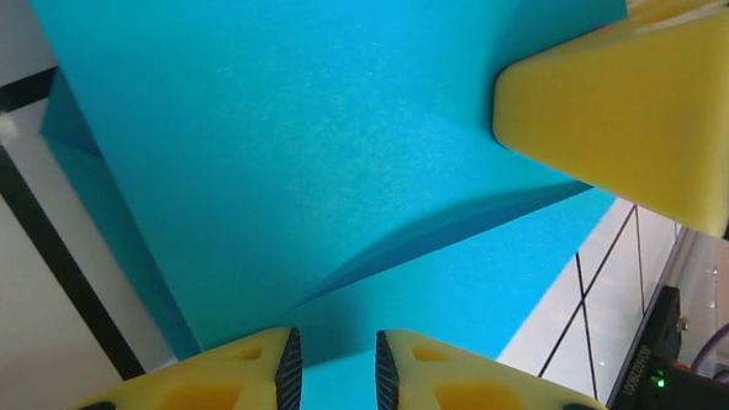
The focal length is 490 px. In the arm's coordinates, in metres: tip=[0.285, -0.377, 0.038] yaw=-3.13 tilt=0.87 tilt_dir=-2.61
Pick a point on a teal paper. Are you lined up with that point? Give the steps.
Teal paper: pixel (283, 47)
Where the gripper would land if lowered vertically: (336, 350)
Error right in the image: about -0.017 m
Error up in the image: about 0.055 m
Image right, in the arm's axes = (cos(yaw), sin(yaw)) = (cos(-3.13), sin(-3.13)) = (-1.000, -0.012)
Image up, in the arm's axes = (-sin(yaw), cos(yaw)) = (0.012, -1.000)
Move = error right * image right + error up * image up = -0.017 * (-1.000, -0.012) + 0.055 * (0.012, -1.000) = (0.018, -0.055) m
Goal = tip + move = (0.285, -0.377) + (0.018, -0.055) = (0.303, -0.432) m
Length of the move = sqrt(0.018^2 + (-0.055)^2) = 0.058 m
Lined up (within 0.02 m)? 0.058 >= 0.02, so no
